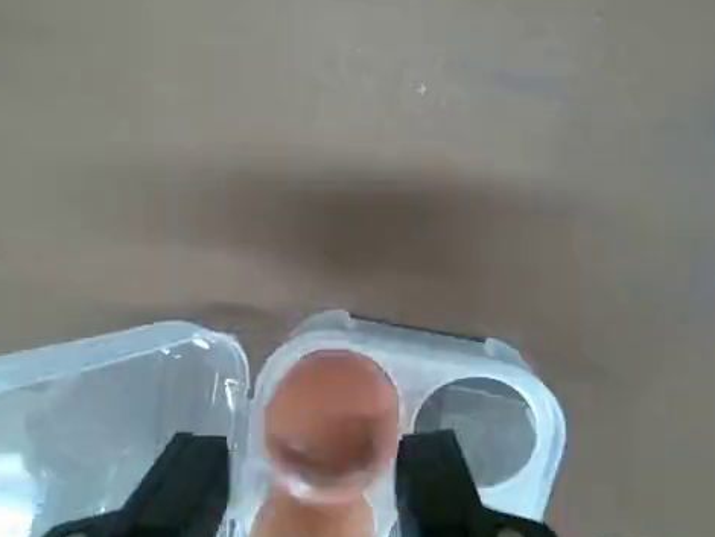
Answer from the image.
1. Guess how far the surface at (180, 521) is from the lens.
9.8 cm
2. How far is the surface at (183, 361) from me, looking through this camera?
18.9 cm
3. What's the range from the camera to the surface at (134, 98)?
20.9 cm
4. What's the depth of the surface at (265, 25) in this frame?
20.2 cm
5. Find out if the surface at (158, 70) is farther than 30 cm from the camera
nope
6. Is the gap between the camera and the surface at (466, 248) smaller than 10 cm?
nope
